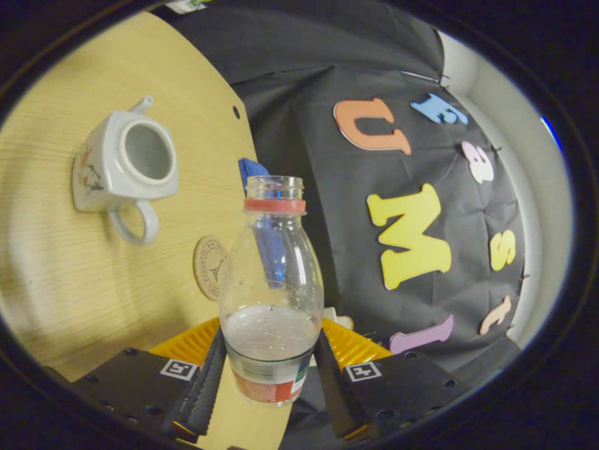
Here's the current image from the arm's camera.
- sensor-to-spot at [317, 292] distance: 104 millimetres.
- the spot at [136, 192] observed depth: 80 millimetres.
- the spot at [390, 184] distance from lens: 685 millimetres.
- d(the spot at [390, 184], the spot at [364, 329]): 595 millimetres.
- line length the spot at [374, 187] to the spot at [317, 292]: 666 millimetres.
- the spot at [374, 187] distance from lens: 684 millimetres.
